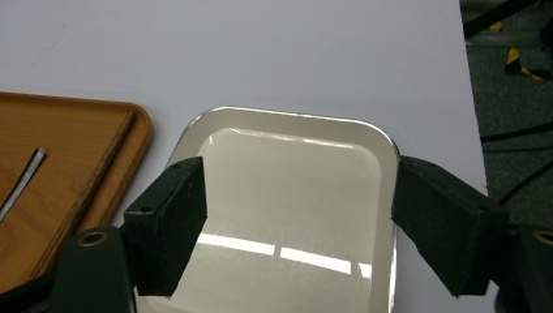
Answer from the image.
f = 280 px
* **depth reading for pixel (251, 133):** 22.0 centimeters
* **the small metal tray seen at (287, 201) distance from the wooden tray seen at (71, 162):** 18.1 centimeters
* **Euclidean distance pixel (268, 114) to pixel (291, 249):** 9.5 centimeters
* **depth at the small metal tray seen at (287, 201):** 18.7 centimeters
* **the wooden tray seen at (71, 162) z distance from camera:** 22.9 centimeters
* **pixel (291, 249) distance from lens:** 17.0 centimeters
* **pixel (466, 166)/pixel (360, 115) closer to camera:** pixel (466, 166)
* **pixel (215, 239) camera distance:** 18.0 centimeters
